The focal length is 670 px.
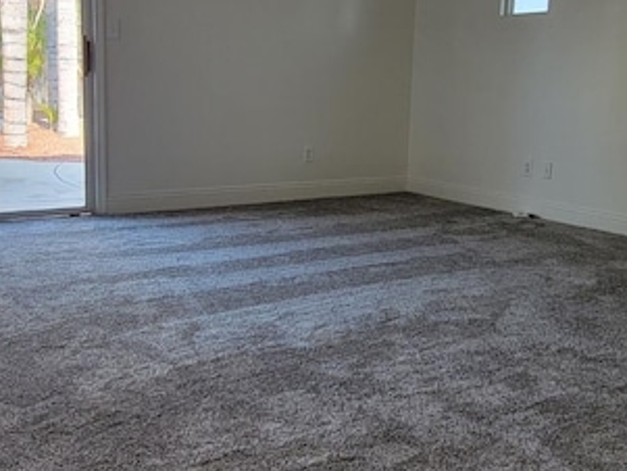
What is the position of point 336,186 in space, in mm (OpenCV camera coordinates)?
(227, -466, 6304)

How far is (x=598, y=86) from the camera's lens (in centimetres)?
495

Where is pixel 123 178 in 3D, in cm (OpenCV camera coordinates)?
(-141, -44, 513)

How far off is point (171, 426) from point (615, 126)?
4135 millimetres

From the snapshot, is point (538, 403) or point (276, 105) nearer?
point (538, 403)

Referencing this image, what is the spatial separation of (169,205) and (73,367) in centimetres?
305

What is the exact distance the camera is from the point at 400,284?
3.52 m

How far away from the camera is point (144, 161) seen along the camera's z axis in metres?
5.20

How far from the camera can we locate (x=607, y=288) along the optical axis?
3.53m

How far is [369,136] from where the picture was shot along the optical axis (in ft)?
21.1

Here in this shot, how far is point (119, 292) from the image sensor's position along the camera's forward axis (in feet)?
10.8

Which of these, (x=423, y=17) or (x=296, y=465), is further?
(x=423, y=17)

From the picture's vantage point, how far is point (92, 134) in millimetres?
4953

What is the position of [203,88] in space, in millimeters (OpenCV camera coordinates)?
(-869, -1176, 5375)

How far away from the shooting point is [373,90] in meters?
6.35

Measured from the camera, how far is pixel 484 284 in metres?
3.55

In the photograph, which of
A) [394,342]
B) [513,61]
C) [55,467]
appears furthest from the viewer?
[513,61]

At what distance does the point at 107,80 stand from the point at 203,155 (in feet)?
3.12

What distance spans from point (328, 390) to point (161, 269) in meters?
1.69

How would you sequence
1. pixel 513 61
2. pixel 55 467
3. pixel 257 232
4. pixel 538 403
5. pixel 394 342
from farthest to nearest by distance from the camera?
pixel 513 61 > pixel 257 232 > pixel 394 342 > pixel 538 403 > pixel 55 467

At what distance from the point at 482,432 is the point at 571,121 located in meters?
3.80

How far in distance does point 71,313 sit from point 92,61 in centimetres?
249
